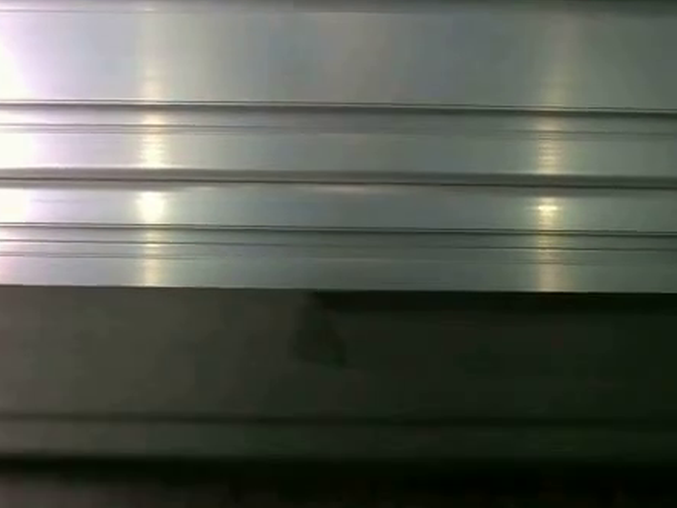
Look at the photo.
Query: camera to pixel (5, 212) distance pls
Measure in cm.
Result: 22.6 centimetres
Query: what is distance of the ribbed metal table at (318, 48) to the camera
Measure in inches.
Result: 8.1 inches
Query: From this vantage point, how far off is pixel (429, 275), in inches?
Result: 8.2 inches
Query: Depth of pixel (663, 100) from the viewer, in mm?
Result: 217 millimetres
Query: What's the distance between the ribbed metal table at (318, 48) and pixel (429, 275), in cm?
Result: 8.6 centimetres
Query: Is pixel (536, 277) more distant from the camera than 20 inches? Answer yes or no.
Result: no
